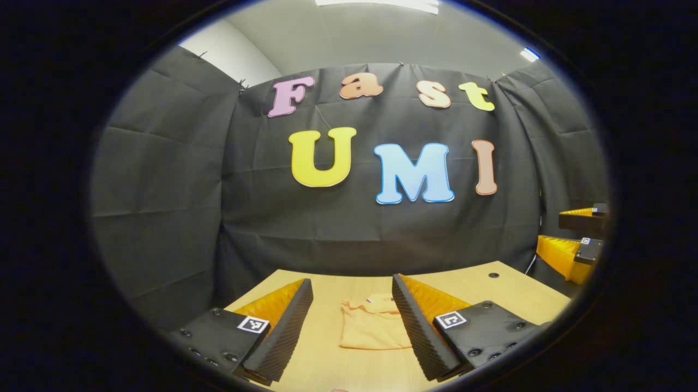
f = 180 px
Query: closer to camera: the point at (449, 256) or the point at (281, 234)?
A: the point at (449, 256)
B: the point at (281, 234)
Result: A
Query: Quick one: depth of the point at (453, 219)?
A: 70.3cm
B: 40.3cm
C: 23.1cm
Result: A
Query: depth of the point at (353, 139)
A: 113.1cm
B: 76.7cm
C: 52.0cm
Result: B
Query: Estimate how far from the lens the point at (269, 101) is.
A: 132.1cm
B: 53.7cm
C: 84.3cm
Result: C
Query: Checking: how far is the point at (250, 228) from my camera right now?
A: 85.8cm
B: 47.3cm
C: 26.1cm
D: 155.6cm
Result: A
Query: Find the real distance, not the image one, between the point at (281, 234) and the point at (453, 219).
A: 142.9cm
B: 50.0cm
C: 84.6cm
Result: C
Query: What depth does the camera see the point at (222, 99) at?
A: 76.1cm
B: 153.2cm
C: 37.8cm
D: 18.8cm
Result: A
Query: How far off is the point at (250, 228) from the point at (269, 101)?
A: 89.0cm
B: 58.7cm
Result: A
